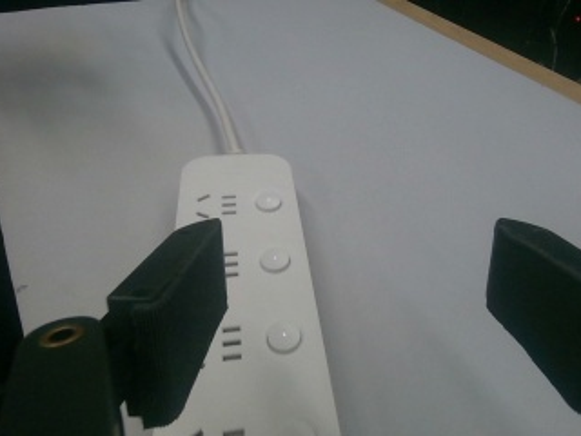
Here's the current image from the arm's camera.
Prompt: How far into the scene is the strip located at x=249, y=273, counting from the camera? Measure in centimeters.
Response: 19.4 centimeters.

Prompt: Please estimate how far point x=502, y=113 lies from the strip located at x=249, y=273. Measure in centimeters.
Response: 32.3 centimeters.

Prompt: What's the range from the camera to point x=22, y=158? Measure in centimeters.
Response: 29.1 centimeters.

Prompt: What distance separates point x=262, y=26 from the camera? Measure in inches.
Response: 19.3 inches.

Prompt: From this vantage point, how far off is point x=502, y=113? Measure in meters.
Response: 0.378 meters.

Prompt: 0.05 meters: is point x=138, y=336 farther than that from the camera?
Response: Yes.

